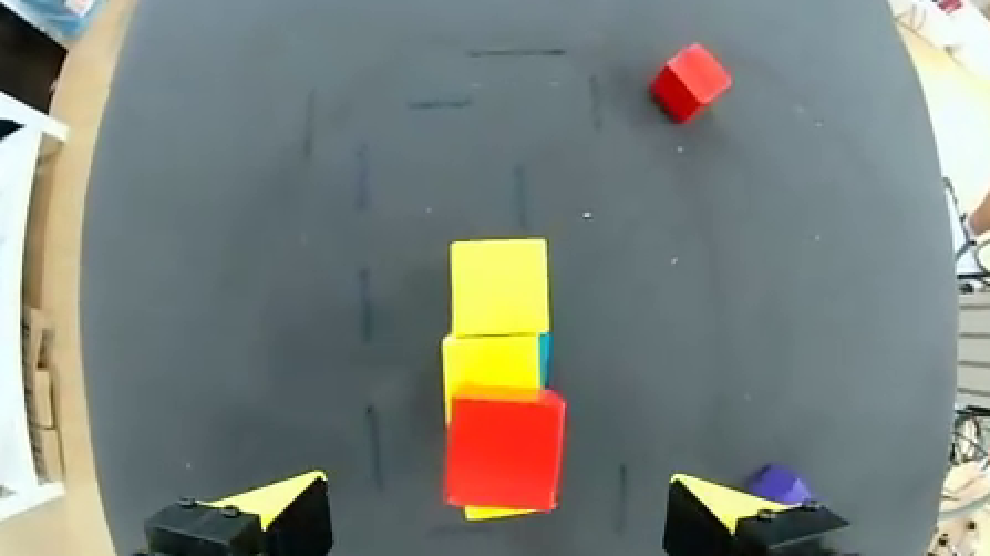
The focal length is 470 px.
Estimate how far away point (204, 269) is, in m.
0.231
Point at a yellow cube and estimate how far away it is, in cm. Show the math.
Location: (497, 273)
Edge pixels: (453, 289), (548, 286)
Size in the image = √((548 − 453)² + (289 − 286)²) = 95 px
True size ≈ 3.0 cm
Depth = focal length × true size / size in the image = 470 × 3.0 / 95 = 14.8 cm
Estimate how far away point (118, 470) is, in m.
0.223
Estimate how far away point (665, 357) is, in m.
0.239
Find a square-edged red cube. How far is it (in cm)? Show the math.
Location: (506, 433)
Edge pixels: (449, 445), (561, 451)
Size in the image = √((561 − 449)² + (451 − 445)²) = 112 px
True size ≈ 3.0 cm
Depth = focal length × true size / size in the image = 470 × 3.0 / 112 = 12.6 cm
